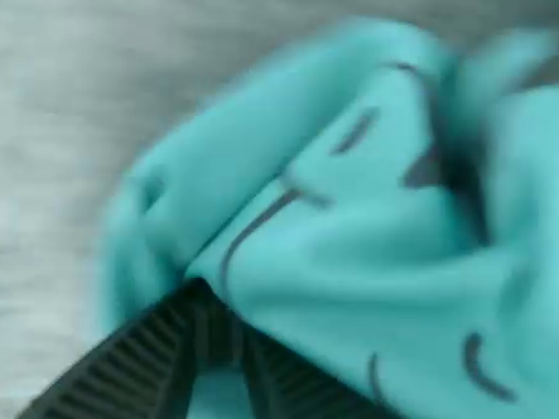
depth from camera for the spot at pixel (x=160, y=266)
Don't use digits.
Twelve centimetres
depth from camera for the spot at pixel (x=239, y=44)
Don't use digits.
Twelve centimetres
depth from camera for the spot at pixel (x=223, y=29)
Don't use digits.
Twelve centimetres
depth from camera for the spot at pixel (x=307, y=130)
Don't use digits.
Twelve centimetres
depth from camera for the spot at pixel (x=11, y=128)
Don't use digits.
Thirteen centimetres
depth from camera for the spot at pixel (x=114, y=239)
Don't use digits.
Twelve centimetres
